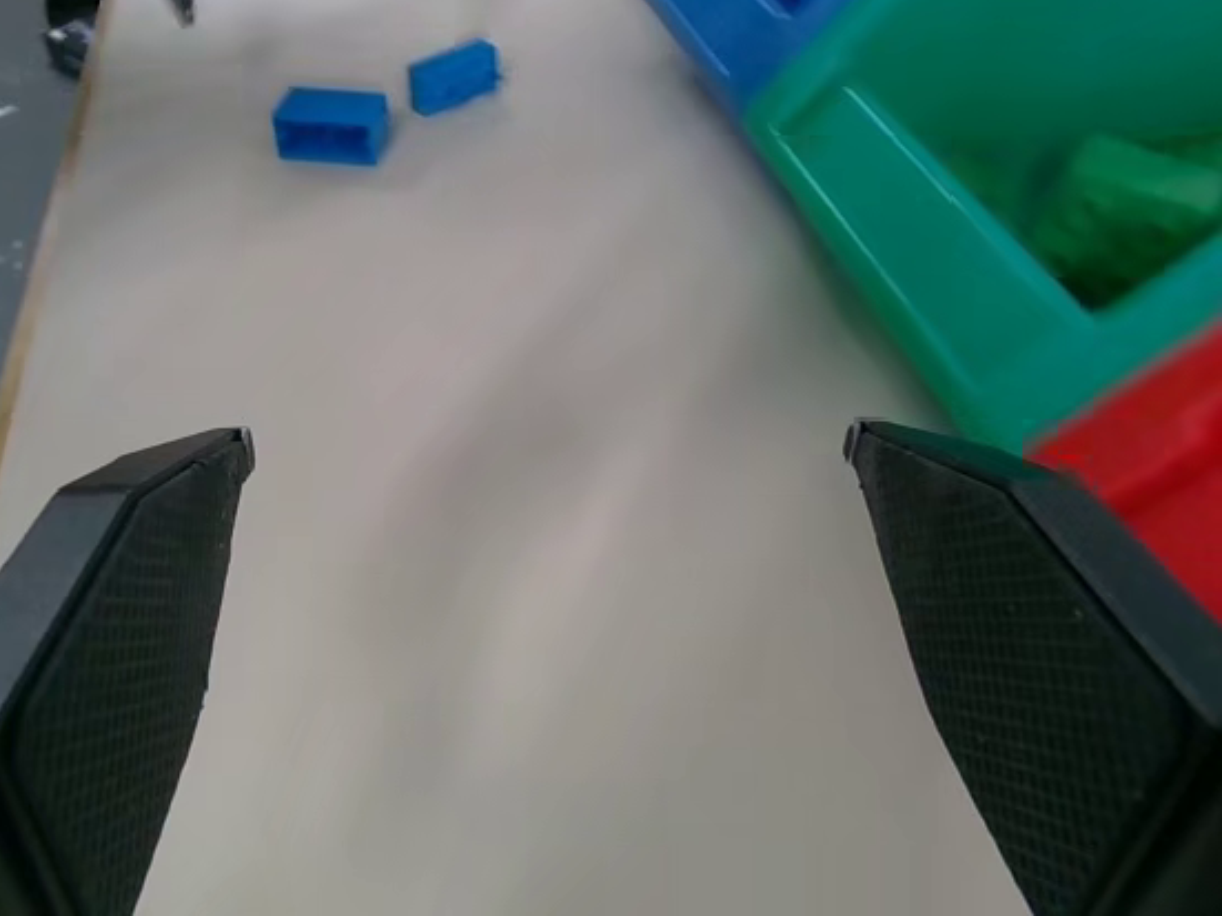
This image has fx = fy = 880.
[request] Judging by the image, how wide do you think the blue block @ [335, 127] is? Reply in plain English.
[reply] In reality, the blue block @ [335, 127] is 2.2 centimeters wide.
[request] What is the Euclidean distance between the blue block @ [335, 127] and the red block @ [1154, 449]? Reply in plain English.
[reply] In the real scene, the blue block @ [335, 127] and the red block @ [1154, 449] are separated by 21.7 centimeters, point to point.
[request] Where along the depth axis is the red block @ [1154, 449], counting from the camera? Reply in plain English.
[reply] The red block @ [1154, 449] appears at a camera distance of 14.0 centimeters.
